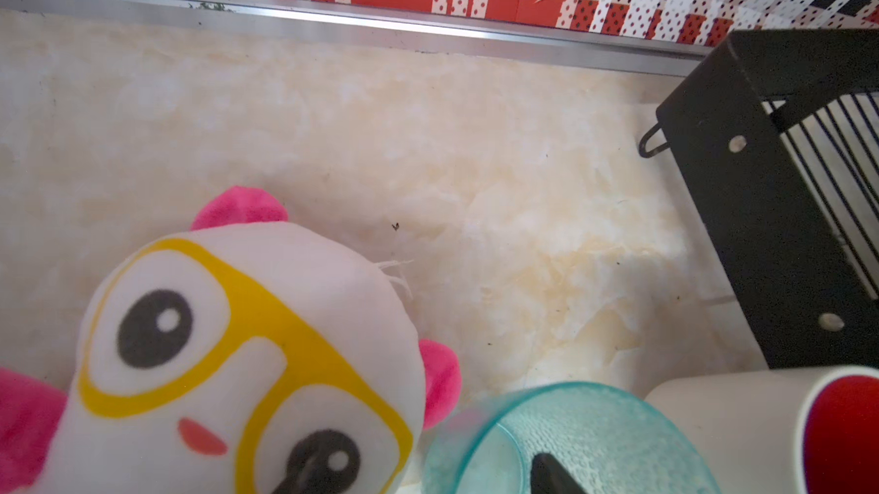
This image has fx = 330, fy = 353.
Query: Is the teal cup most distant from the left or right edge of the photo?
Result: left
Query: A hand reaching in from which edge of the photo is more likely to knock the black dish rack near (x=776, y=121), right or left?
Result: right
